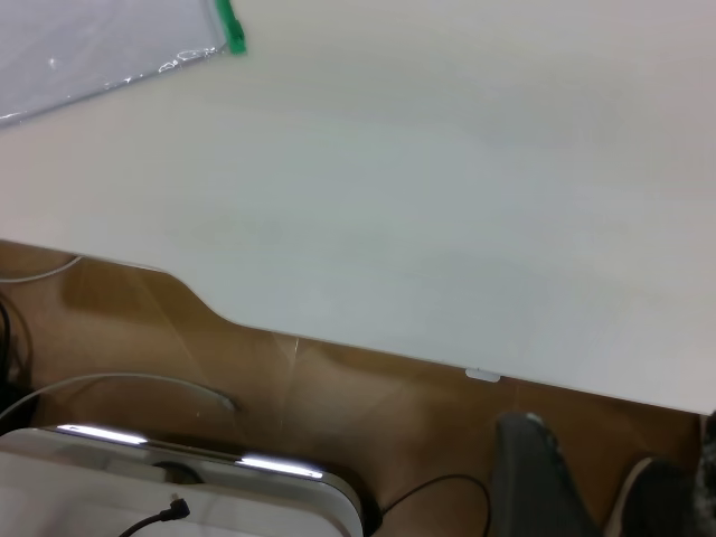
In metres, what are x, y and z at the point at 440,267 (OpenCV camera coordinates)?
(0.056, -0.004, 0.432)

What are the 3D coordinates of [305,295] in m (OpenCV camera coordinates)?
(-0.029, 0.014, 0.435)

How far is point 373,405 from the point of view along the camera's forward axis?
1.270 meters

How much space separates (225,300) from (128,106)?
142 mm

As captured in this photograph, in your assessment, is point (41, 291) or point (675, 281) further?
point (41, 291)

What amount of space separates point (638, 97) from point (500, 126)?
8.8 centimetres

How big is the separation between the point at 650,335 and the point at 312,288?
21.2 cm

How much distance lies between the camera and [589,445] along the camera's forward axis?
1.232 meters

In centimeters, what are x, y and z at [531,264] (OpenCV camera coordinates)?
(11.4, -0.6, 43.1)

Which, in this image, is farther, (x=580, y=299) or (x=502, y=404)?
(x=502, y=404)

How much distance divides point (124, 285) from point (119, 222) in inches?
36.43

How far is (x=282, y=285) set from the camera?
0.436 m

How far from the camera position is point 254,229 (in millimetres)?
438

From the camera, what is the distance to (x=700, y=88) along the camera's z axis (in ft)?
1.424

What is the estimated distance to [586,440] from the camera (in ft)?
4.044

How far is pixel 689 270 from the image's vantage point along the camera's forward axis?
427 mm

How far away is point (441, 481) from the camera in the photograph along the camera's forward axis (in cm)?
125.4

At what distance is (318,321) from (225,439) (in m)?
0.935

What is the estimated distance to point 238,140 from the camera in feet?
1.452

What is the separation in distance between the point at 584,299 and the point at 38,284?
1173 mm
